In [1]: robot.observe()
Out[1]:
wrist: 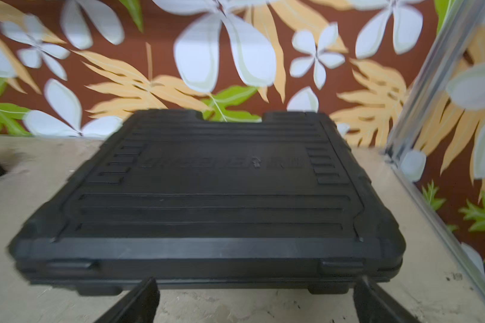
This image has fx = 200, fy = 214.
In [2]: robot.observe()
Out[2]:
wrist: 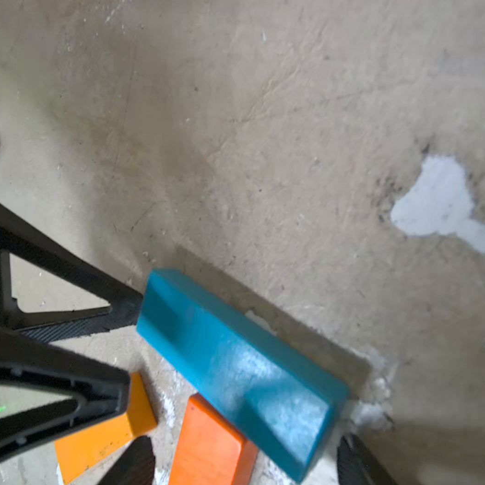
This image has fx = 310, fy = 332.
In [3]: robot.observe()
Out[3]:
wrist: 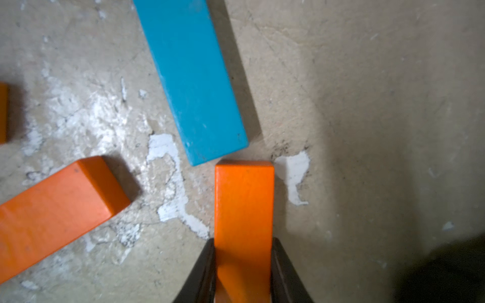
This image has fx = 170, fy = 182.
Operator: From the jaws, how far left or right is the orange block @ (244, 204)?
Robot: right by 1 millimeter
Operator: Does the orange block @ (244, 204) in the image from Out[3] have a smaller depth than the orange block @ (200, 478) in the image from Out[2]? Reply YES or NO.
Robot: YES
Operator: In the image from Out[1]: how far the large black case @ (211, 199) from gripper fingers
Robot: ~131 millimeters
